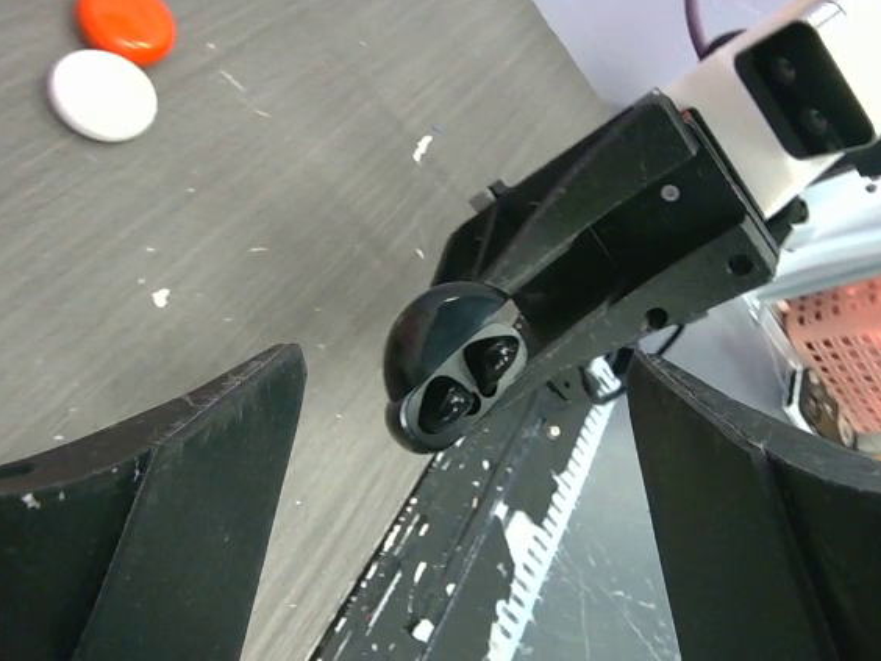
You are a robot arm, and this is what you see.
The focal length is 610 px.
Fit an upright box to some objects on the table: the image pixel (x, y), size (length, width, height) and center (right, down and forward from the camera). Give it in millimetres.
- white disc: [103, 96], [48, 44, 19], [-182, -123, 328] mm

